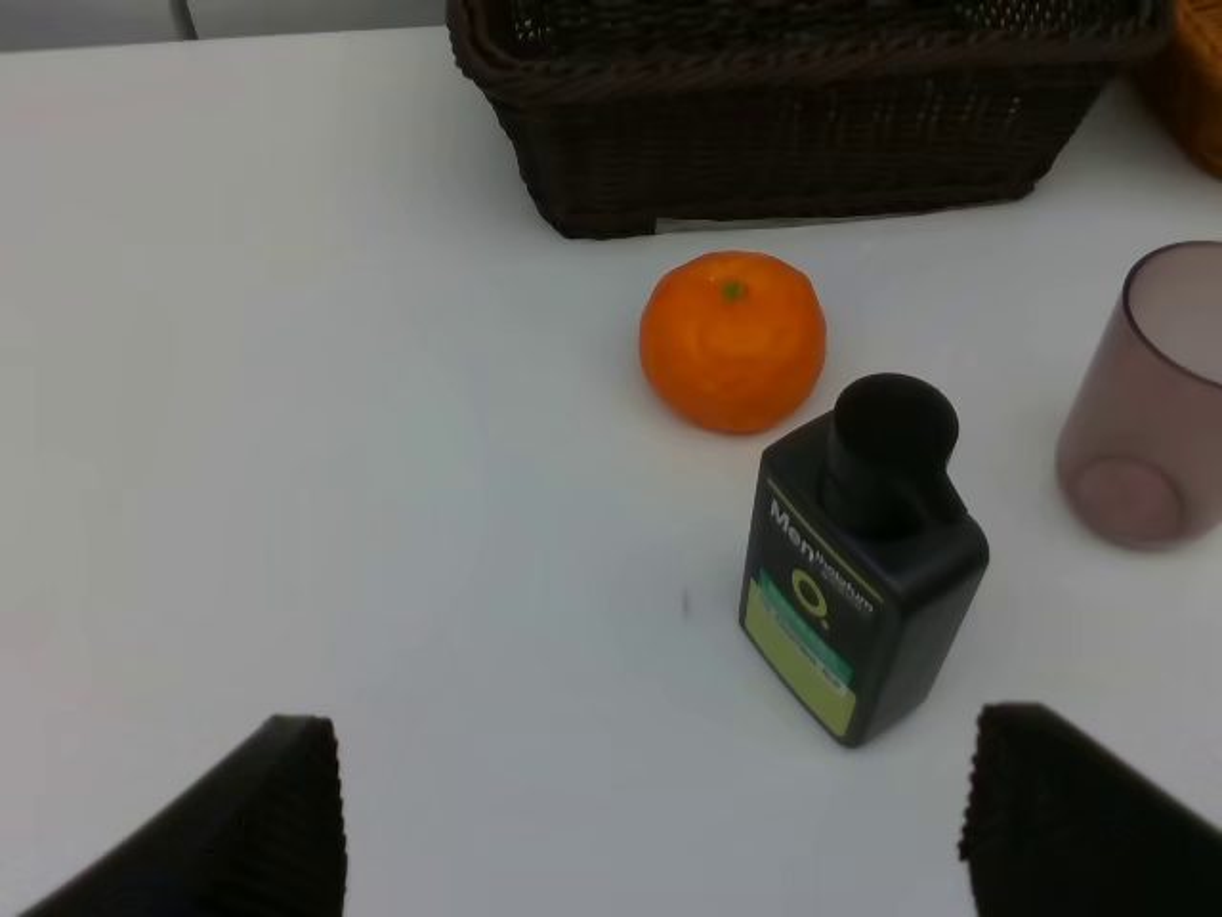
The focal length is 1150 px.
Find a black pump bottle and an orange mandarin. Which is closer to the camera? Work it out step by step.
Black pump bottle: pixel (860, 554), depth ~ 31.7 cm
Orange mandarin: pixel (730, 342), depth ~ 43.6 cm
Compare the depths: 31.7 < 43.6
Answer: black pump bottle
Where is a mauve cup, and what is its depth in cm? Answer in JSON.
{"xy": [1146, 400], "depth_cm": 37.5}
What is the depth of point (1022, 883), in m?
0.11
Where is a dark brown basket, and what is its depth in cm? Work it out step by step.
Location: (802, 115)
Edges: (499, 120), (1081, 120)
Size in the image = 1081 - 499 = 582 px
True size ~ 25.1 cm
Depth = focal length * true size / size in the image = 1150 * 25.1 / 582 = 49.6 cm
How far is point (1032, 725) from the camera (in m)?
0.11
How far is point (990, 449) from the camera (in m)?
0.46
